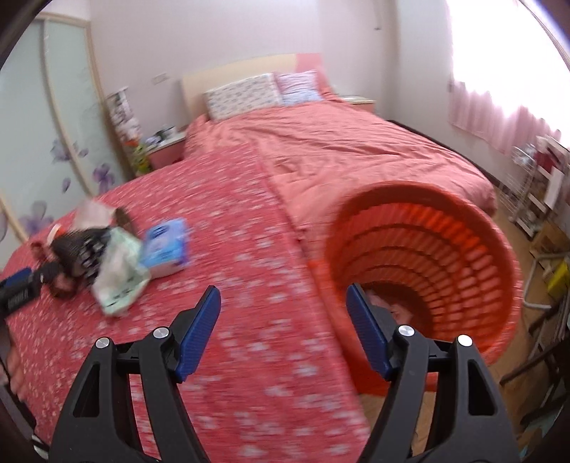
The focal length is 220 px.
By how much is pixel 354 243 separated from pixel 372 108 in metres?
2.322

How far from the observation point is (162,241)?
217 mm

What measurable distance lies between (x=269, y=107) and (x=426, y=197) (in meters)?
1.868

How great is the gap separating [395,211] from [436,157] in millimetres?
821

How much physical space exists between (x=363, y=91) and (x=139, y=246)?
9.452 ft

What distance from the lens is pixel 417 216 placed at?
30.5 centimetres

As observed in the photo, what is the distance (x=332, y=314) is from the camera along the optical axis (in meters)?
0.171

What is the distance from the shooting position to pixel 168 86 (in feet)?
5.133

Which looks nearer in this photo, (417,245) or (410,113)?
(417,245)

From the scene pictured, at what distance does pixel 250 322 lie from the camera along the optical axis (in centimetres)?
16.4

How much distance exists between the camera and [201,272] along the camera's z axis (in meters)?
0.207

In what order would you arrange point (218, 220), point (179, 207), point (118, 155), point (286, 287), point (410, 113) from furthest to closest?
point (410, 113) > point (118, 155) > point (179, 207) > point (218, 220) > point (286, 287)

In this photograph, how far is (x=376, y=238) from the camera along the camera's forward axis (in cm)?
34.2

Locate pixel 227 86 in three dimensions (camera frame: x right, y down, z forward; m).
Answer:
(-0.528, -1.327, 1.633)

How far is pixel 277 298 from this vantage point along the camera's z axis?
0.178 metres

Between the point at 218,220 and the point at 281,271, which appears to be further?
the point at 218,220

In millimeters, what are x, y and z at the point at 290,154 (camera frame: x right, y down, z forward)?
(24, -362, 982)

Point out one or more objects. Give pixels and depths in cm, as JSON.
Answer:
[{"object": "orange laundry basket", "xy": [463, 249], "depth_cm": 25.4}]
